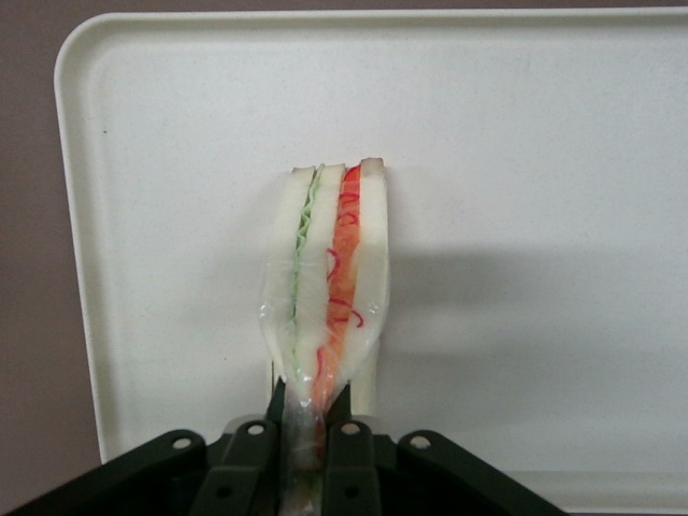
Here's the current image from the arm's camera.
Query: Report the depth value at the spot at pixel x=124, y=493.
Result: Approximately 9.2 centimeters.
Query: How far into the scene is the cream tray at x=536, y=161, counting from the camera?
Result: Approximately 21.6 centimeters.
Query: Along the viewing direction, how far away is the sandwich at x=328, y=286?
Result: Approximately 14.6 centimeters.
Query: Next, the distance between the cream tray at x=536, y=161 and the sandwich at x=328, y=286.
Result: Approximately 14.0 centimeters.
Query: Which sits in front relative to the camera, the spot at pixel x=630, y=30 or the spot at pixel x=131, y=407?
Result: The spot at pixel x=630, y=30.
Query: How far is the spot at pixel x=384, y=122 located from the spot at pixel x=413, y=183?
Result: Approximately 3.5 centimeters.
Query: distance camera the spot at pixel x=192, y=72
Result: Approximately 21.0 centimeters.
